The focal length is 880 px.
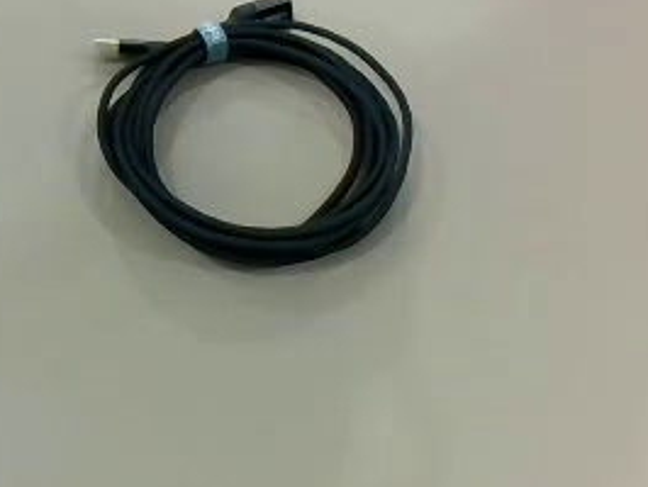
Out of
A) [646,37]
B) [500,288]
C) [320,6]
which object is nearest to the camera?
[500,288]

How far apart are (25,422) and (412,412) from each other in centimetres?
15.9

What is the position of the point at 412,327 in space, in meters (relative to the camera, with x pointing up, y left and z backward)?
(-0.036, -0.039, -0.380)

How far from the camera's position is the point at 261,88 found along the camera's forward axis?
423mm

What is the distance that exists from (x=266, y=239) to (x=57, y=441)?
120 mm

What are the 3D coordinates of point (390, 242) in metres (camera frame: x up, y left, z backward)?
(0.001, -0.030, -0.397)

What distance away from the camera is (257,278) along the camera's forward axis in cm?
37.8

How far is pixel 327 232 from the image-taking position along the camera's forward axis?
0.376 meters

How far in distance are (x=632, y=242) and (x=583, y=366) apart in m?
0.073

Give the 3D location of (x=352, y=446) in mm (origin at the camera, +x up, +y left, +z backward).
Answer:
(-82, -12, -353)

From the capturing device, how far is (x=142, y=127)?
0.388 meters

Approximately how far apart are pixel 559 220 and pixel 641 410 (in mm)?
98

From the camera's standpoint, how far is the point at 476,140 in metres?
0.429

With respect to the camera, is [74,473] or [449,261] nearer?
[74,473]

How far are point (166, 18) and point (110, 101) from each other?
58 mm

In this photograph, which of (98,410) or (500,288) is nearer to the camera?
(98,410)

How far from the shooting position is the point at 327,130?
1.374 feet

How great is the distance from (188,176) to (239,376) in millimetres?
97

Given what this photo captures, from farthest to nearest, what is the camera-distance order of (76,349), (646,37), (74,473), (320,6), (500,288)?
1. (646,37)
2. (320,6)
3. (500,288)
4. (76,349)
5. (74,473)

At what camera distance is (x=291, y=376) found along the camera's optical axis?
0.362 meters

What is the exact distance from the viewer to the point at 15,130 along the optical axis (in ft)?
1.290

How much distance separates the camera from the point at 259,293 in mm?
375

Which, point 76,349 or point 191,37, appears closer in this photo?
point 76,349
